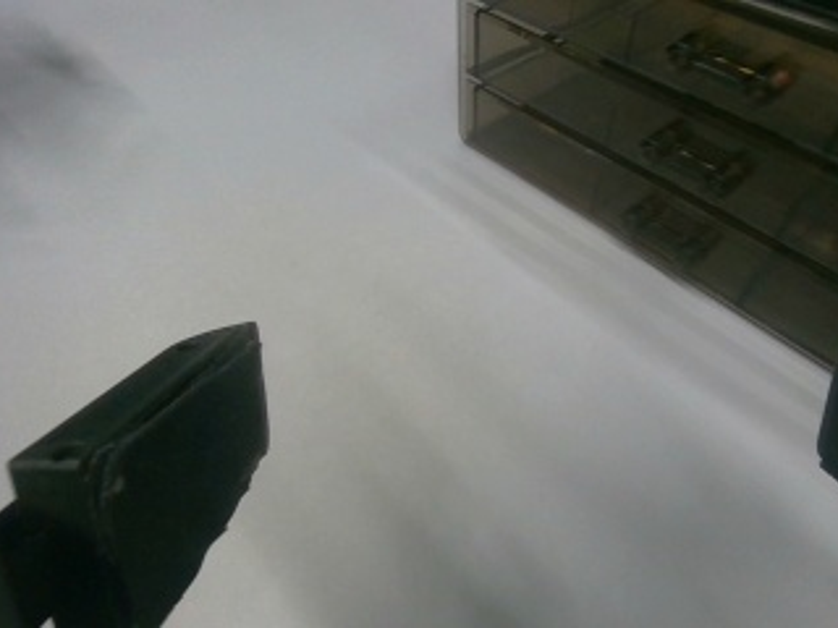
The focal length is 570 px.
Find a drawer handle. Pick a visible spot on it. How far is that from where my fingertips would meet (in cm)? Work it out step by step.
Where the fingertips would meet: pixel (528, 357), depth ≈ 11.2 cm
Drawer handle: pixel (703, 51), depth ≈ 16.8 cm
Forward = object depth - fingertip depth = 16.8 - 11.2 = 5.6 cm
Right of the fingertips ≈ 5.7 cm
Down from the fingertips ≈ -8.7 cm
Total distance = √(forward² + right² + down²) = √(5.6² + 5.7² + (-8.7)²) = 11.8 cm
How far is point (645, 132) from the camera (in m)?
0.202
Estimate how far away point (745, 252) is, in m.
0.199
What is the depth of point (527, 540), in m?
0.163
